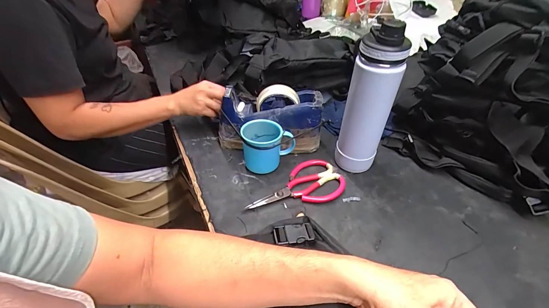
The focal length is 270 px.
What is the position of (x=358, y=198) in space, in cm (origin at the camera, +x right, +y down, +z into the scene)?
(15.0, 7.9, 48.6)

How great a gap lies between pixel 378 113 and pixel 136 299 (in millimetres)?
433

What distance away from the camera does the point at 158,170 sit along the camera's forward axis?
0.783 meters

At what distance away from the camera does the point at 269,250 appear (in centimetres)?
31.8

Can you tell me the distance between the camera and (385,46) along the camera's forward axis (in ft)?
1.209

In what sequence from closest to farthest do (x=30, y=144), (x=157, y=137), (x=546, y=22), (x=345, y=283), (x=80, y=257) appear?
(x=80, y=257) → (x=345, y=283) → (x=546, y=22) → (x=30, y=144) → (x=157, y=137)

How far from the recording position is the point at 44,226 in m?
0.228

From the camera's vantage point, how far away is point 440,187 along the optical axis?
0.501m

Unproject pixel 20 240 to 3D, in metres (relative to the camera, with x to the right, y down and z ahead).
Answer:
(-0.198, 0.067, 0.210)

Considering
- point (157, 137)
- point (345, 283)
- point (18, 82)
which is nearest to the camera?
point (345, 283)

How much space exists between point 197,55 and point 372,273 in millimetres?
802

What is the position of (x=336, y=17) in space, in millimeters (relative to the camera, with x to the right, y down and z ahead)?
(260, -575, 1137)

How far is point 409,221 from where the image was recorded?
1.495ft

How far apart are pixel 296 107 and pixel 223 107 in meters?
0.139

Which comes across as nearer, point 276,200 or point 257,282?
point 257,282

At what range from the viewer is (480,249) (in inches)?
16.27

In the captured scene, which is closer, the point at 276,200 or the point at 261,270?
the point at 261,270

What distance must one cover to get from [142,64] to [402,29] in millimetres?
990

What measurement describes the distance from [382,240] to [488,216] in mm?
196

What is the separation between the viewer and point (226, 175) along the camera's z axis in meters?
0.523

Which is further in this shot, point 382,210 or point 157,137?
point 157,137

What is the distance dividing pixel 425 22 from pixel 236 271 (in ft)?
3.258

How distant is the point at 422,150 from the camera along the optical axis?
562mm
